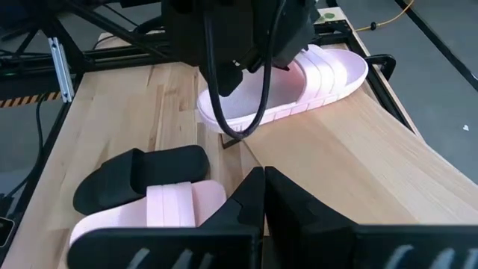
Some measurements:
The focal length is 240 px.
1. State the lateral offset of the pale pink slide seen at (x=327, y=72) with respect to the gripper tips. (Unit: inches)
Right 4 inches.
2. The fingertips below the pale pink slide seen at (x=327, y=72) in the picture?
Yes.
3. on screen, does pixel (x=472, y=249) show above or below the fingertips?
Below.
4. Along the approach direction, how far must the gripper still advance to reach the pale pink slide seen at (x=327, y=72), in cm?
Roughly 24 centimeters.
